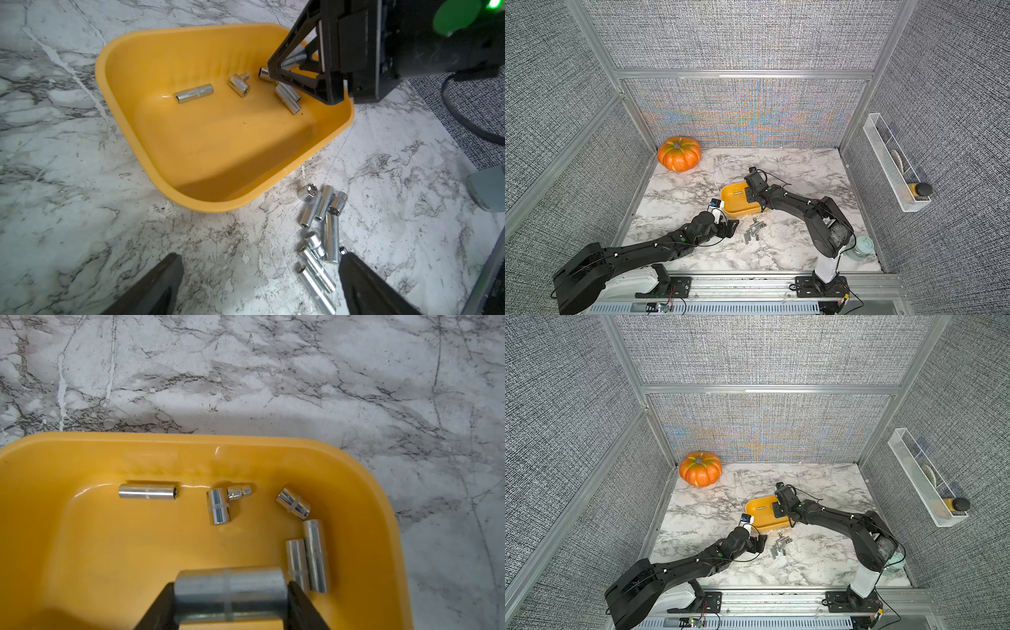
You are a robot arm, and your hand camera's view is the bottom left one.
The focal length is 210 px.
The silver socket @ (247, 596) is how far from the camera in centimetres? Roughly is fine.
The camera is 8 cm from the silver socket @ (247, 596).
The spot at (263, 518) is how far from the camera in centimetres? Roughly is fine.
The camera is 17 cm from the spot at (263, 518).
The spot at (293, 469) is how far from the camera in centimetres? Roughly is fine.
The camera is 15 cm from the spot at (293, 469).
The spot at (30, 526) is how far from the camera in centimetres? Roughly is fine.
The camera is 13 cm from the spot at (30, 526).
The spot at (267, 420) is how far from the camera in centimetres? Roughly is fine.
The camera is 20 cm from the spot at (267, 420).
